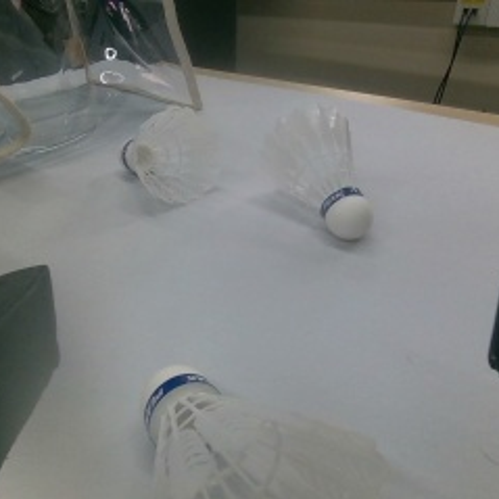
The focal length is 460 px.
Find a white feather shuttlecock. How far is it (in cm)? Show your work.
Position in the image: (168, 155)
Endpoints: (146, 123), (205, 188)
Size in pixels = √((205 - 146)² + (188 - 123)²) = 88 px
Physical size ≈ 5.9 cm
Distance from the camera = focal length · physical size / size in pixels = 460 · 5.9 / 88 = 30.8 cm
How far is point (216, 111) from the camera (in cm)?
45.9
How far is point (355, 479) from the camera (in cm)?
14.3
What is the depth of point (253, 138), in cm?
39.3
